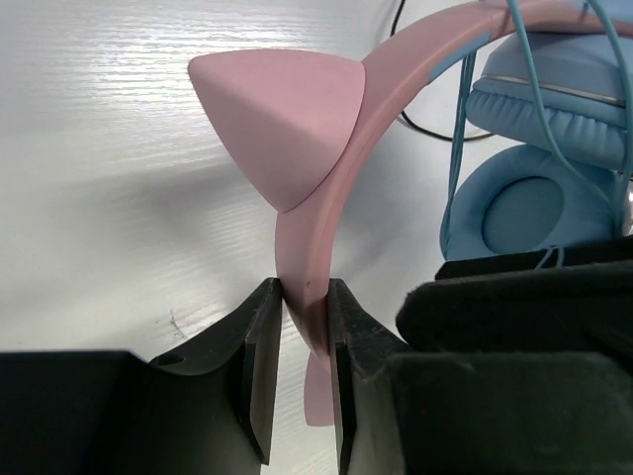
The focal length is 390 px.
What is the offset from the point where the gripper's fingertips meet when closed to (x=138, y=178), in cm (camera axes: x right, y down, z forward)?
(-8.0, -4.7, 3.3)

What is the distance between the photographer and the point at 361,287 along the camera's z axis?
0.26m

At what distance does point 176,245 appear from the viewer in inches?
7.68

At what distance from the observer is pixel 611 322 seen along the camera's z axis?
0.06m

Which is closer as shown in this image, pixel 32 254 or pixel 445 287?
pixel 445 287

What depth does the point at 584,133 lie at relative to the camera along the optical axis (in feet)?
0.42

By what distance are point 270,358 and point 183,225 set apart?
10.7 cm

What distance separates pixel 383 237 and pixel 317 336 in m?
0.14

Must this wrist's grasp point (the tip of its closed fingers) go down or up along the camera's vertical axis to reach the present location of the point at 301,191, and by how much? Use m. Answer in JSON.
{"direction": "up", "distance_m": 0.032}

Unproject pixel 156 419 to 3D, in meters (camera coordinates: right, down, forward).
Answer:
(-0.019, 0.021, 0.046)

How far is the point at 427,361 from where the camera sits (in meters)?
0.03

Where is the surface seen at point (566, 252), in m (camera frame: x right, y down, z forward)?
(0.091, 0.004, 0.141)

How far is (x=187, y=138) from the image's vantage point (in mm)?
192

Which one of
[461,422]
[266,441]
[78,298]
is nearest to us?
[461,422]

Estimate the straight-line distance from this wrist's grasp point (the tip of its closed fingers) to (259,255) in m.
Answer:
0.08

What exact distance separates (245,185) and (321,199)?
105 mm

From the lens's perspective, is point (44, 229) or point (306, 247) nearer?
point (306, 247)

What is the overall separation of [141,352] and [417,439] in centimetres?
19.3

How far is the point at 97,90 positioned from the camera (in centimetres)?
17.0

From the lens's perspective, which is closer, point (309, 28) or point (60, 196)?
point (60, 196)

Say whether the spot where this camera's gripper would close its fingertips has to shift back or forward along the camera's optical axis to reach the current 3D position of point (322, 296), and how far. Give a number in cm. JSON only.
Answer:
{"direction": "back", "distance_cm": 2.5}

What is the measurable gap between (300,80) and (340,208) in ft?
0.13

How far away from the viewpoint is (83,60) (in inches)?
6.53

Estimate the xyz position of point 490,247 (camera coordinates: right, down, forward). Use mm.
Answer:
(82, 2, 185)

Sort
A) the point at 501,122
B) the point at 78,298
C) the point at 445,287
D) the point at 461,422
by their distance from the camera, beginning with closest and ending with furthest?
the point at 461,422 < the point at 445,287 < the point at 501,122 < the point at 78,298

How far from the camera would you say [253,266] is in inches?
8.59

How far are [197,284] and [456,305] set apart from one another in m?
0.16
